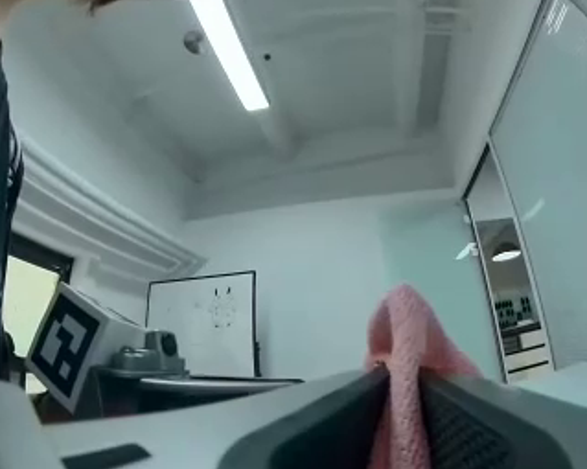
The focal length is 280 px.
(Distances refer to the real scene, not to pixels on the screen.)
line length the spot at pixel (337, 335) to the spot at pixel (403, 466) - 2.4 m
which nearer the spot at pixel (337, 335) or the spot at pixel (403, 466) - The spot at pixel (403, 466)
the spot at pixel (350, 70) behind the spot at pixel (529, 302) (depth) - 0.7 m
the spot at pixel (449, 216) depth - 2.4 m
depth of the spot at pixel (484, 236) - 2.2 m
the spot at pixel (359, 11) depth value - 1.9 m
